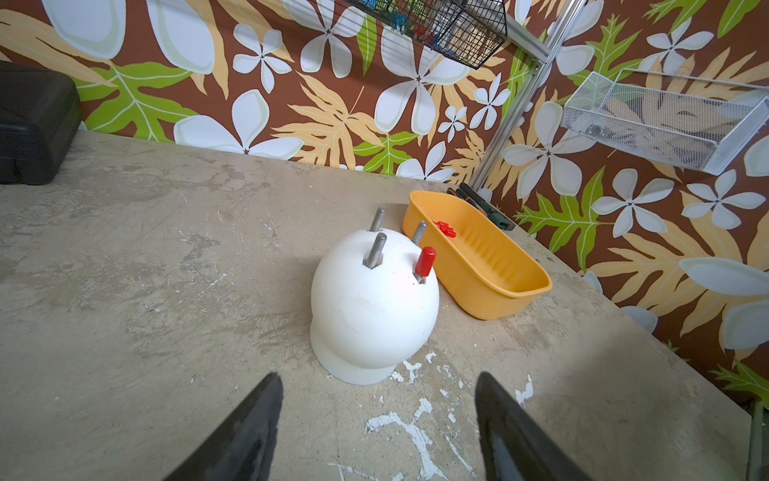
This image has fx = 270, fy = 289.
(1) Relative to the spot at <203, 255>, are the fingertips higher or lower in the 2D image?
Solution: lower
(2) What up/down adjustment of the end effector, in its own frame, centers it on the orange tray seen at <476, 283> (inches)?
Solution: down: 4.8 inches
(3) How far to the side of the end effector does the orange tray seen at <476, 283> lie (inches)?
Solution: right: 4.9 inches
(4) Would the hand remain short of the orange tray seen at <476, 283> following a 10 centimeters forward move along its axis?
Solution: yes
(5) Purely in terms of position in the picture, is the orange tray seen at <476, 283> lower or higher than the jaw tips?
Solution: higher
